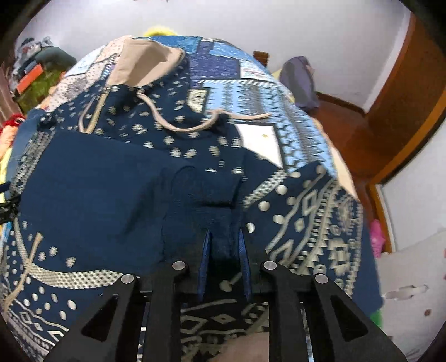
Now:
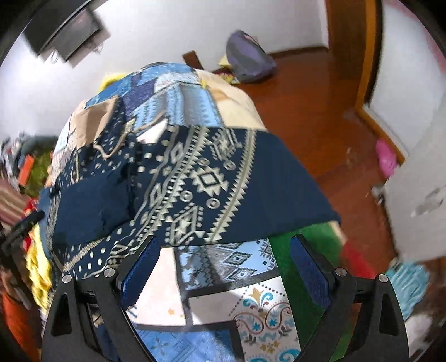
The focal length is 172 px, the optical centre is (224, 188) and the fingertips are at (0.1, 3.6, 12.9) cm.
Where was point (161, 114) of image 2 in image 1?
[264, 115]
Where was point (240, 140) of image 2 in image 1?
[355, 215]
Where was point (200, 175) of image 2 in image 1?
[336, 247]
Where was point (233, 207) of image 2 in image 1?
[350, 291]
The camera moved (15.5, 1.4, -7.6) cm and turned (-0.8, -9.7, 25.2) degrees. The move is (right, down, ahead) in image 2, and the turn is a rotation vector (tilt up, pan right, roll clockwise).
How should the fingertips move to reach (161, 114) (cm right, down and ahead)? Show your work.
Match in image 1: (264, 115)
Lens distortion: too large to triangulate
Depth by eye ≈ 27.9 cm
Right of the camera ≈ -11.5 cm
Down from the camera ≈ -13.6 cm
From the fingertips = (right, down, depth) - fingertips = (-11.5, -13.6, 27.9) - (0.1, 3.6, 12.9) = (-11.6, -17.2, 15.0) cm
Between the fingers? no
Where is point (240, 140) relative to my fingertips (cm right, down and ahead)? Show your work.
Match in image 1: (355, 215)
Lens distortion: too large to triangulate
Depth by eye ≈ 20.3 cm
Right of the camera ≈ 2.0 cm
Down from the camera ≈ -5.8 cm
From the fingertips = (right, down, depth) - fingertips = (2.0, -5.8, 20.3) - (0.1, 3.6, 12.9) = (1.9, -9.4, 7.4) cm
Between the fingers? no
